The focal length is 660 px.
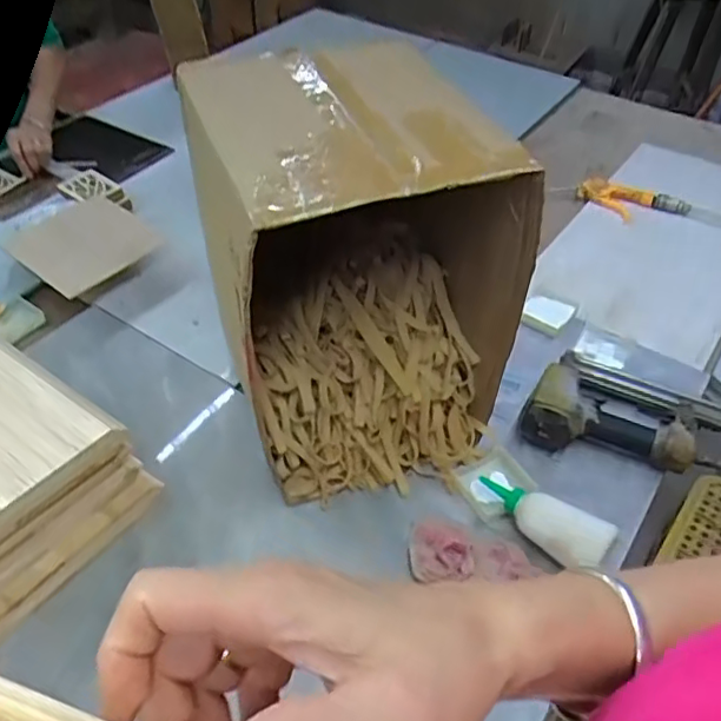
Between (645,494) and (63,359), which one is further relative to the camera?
(63,359)

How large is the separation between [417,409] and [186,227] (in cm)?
45.6

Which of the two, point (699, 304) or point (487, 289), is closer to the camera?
point (487, 289)

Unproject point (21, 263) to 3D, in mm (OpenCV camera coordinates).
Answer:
(-478, -137, 935)

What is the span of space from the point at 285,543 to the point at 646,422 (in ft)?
1.495

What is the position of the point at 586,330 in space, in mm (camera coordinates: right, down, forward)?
(323, -43, 946)

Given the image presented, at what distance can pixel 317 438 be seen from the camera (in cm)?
75.2

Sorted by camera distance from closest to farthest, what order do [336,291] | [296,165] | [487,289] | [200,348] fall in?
[296,165]
[487,289]
[336,291]
[200,348]

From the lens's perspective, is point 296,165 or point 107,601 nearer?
point 296,165

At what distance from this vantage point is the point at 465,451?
789mm

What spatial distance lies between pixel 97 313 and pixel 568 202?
83.1 cm

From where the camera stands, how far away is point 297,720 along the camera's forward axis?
17.3 cm

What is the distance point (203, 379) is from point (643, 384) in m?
0.581

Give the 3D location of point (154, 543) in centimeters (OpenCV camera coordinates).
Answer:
(-23.4, 20.8, 75.3)

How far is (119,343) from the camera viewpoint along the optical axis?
91.0 cm

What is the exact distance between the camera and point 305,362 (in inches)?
28.58

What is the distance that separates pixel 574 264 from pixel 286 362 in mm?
641

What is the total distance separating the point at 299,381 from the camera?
0.717 metres

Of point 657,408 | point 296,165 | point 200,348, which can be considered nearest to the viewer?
point 296,165

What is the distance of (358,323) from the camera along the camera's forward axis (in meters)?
0.739

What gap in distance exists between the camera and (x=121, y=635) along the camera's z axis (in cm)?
21.2

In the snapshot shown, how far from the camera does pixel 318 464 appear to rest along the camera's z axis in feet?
2.476

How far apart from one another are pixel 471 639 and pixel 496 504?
547 millimetres
